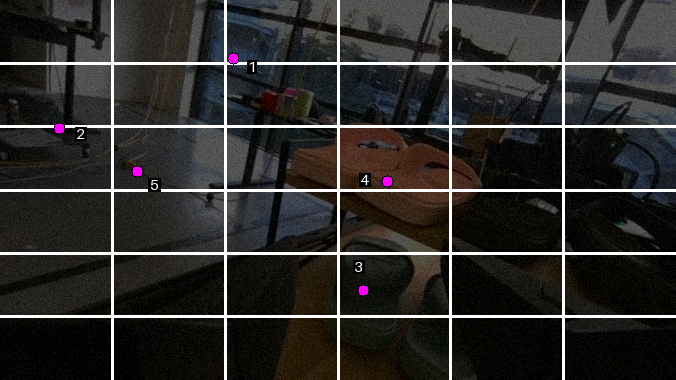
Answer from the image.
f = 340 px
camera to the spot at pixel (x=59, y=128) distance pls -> roughly 2.96 meters
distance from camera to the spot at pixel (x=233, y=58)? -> roughly 4.79 meters
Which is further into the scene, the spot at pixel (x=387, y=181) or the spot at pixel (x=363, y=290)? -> the spot at pixel (x=363, y=290)
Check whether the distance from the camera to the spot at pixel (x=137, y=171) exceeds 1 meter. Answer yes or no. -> yes
